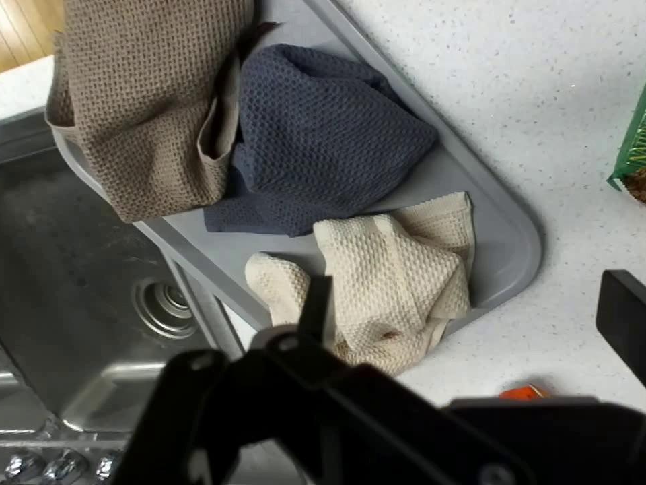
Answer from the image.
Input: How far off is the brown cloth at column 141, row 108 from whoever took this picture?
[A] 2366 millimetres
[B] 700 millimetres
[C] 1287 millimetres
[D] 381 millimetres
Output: D
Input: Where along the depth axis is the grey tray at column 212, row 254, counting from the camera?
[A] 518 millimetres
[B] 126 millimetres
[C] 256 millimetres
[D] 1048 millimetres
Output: A
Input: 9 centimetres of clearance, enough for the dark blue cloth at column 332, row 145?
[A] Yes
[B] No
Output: B
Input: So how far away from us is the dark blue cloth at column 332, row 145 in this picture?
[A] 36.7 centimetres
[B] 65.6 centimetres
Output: A
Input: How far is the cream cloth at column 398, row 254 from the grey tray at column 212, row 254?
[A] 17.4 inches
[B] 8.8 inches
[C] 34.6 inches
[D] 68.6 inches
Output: B
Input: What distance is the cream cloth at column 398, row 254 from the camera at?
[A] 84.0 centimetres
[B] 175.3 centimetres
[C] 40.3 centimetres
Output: C
